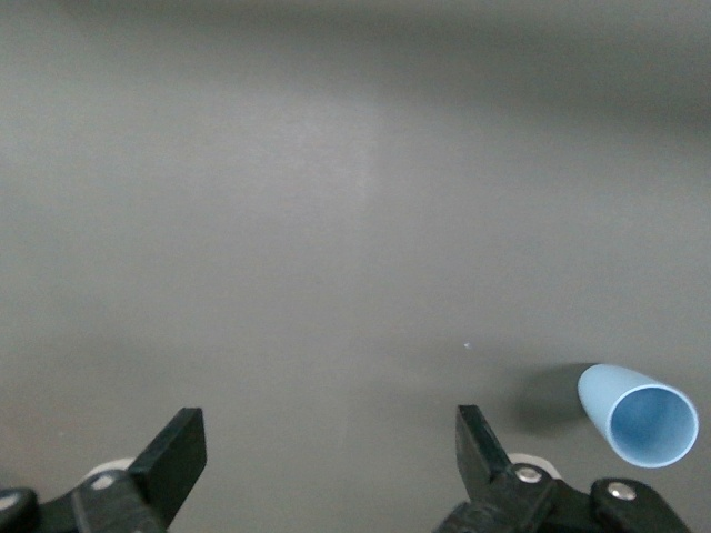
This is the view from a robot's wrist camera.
what is distance of pixel column 66, row 173 to the camera
[centimetres] A rough figure will do.

The camera is 55 cm from pixel column 66, row 173.

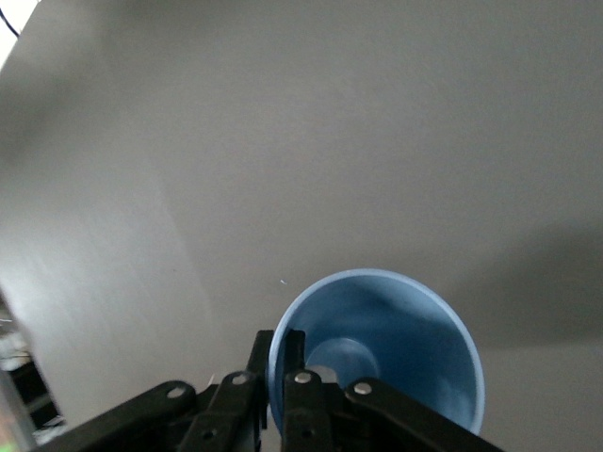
what is distance of pixel column 184, row 272 to the camera
[centimetres] A rough figure will do.

The camera is 50 cm from pixel column 184, row 272.

